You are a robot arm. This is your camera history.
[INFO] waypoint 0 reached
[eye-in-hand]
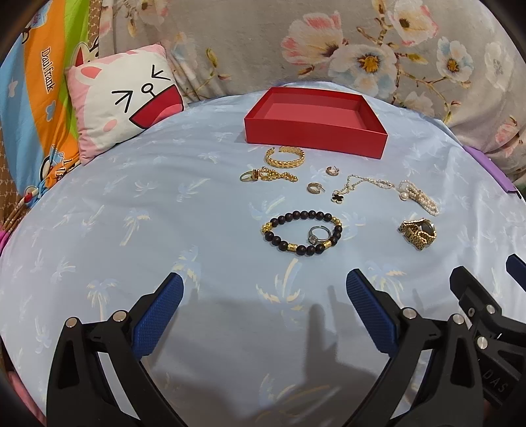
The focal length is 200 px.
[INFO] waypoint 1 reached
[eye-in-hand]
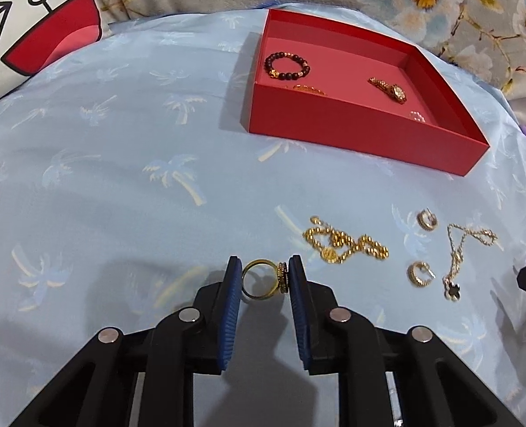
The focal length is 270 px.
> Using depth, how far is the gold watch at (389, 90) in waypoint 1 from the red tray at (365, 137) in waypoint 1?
Approximately 5.8 inches
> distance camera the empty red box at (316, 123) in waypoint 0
Approximately 11.3 inches
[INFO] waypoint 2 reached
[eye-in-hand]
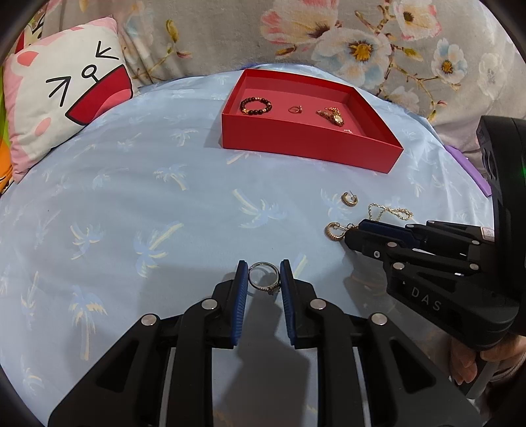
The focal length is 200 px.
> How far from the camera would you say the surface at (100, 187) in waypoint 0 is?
Approximately 10.5 inches
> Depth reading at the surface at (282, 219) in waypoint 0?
Approximately 7.6 inches
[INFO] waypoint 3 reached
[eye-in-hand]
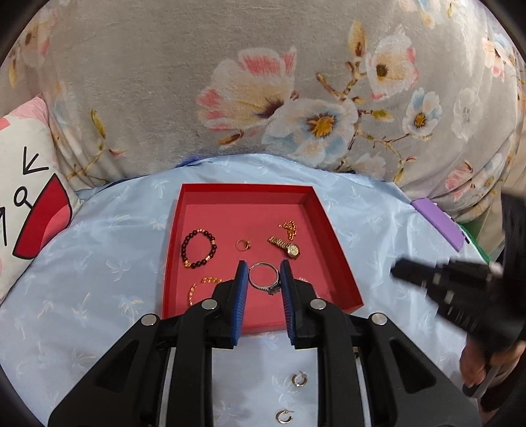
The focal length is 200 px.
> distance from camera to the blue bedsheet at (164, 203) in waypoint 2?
Approximately 6.6 inches
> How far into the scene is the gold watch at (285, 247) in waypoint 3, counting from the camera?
Approximately 12.5 inches
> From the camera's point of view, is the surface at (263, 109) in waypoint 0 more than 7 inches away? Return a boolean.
True
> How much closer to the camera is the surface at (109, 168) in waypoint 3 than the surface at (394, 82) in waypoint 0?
2.7 inches
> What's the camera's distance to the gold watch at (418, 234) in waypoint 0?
Approximately 6.4 inches
